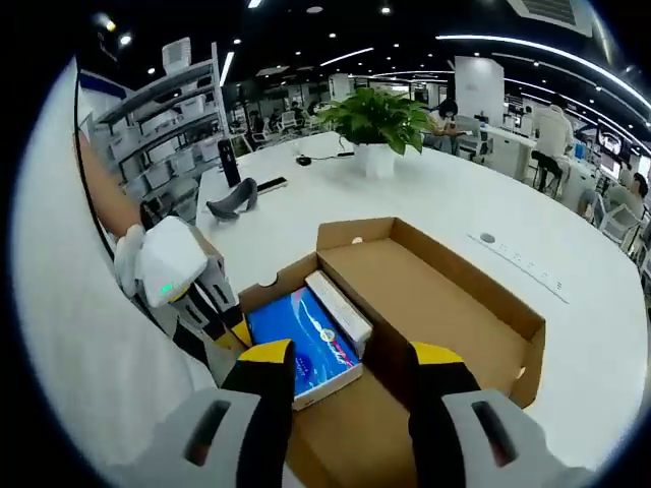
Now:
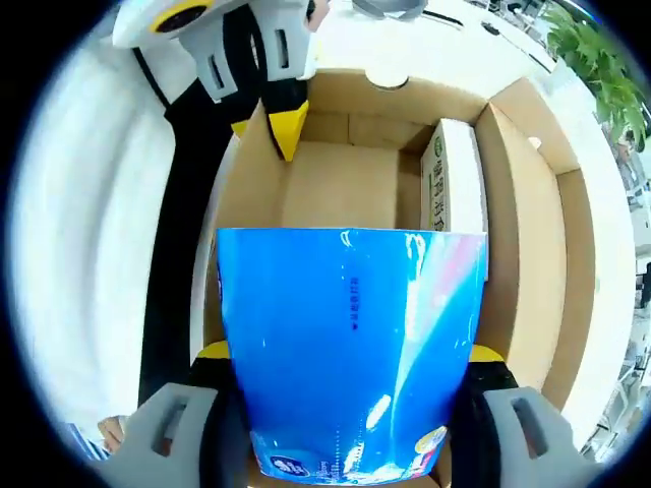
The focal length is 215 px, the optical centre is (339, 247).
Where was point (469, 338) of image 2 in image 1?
moved
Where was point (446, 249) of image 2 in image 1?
moved
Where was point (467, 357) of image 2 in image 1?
moved
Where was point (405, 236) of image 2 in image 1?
moved
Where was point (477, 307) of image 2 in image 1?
moved
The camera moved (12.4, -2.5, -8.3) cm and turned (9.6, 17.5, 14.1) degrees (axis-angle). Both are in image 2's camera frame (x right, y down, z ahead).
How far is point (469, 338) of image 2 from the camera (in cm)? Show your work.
Same point in image 1: it moved, so can't triangulate
Depth by eye: about 6.2 cm
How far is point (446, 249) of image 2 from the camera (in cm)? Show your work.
Same point in image 1: it moved, so can't triangulate
Depth by eye: about 6.1 cm
